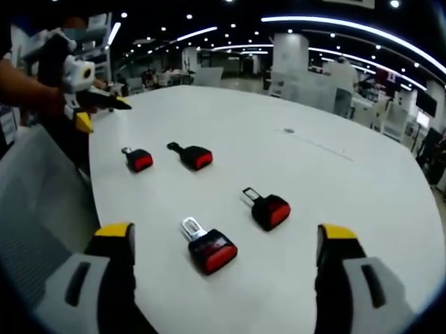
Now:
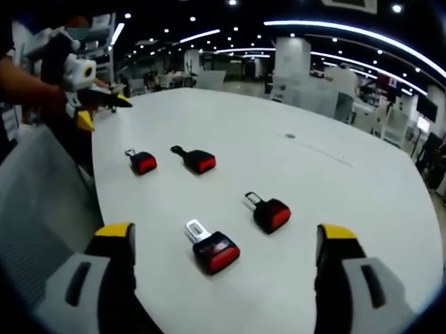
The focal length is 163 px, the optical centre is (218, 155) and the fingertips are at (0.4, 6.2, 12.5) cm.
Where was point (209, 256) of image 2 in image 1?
[205, 255]
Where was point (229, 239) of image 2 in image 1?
[225, 237]
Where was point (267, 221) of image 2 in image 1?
[266, 218]
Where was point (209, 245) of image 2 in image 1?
[205, 243]
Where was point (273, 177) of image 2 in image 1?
[271, 172]
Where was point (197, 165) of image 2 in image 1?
[194, 162]
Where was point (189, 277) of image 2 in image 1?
[185, 276]
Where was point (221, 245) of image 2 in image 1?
[217, 243]
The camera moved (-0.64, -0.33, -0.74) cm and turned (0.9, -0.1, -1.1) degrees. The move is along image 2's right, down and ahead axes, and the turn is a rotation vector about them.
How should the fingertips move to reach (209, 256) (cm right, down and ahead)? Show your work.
In image 1: (205, 255)
Lens distortion: too large to triangulate
Estimated depth ≈ 17.1 cm
Right of the camera ≈ -1.1 cm
Down from the camera ≈ 12.3 cm
Offset = (right, down, depth) - fingertips = (-1.1, 12.3, 17.1) - (0.4, 6.2, 12.5) = (-1.5, 6.1, 4.6) cm
Between the fingers? no
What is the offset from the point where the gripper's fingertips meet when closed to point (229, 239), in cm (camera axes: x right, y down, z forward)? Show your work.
In image 1: (225, 237)
Lens distortion: small
Without the rotation = (225, 237) rotated by (-0.9, 0.1, 1.1) degrees = (224, 240)
Shift in x = 224 - 229 = -5 px, too small to triangulate
Estimated depth ≈ 19.5 cm
Right of the camera ≈ 1.4 cm
Down from the camera ≈ 11.1 cm
Offset = (right, down, depth) - fingertips = (1.4, 11.1, 19.5) - (0.4, 6.2, 12.5) = (1.0, 4.9, 7.0) cm
Between the fingers? no
